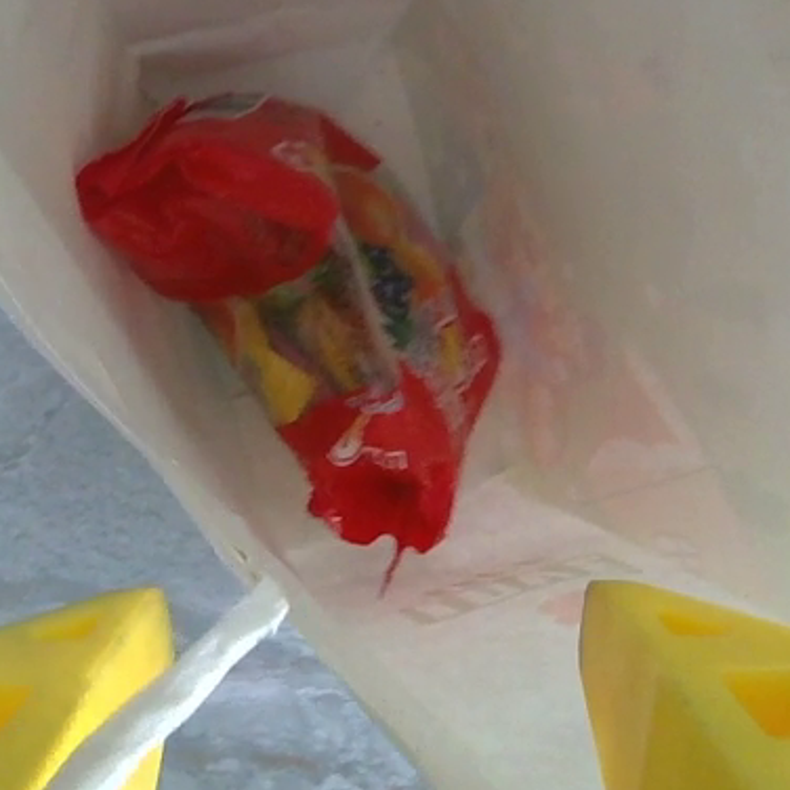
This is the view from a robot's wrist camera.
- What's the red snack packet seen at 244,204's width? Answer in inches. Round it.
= 4
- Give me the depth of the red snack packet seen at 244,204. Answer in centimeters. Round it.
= 24
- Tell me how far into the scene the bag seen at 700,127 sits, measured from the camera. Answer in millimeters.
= 194
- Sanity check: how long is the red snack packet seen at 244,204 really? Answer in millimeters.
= 148
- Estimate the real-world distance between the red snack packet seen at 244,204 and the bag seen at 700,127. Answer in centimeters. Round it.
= 12
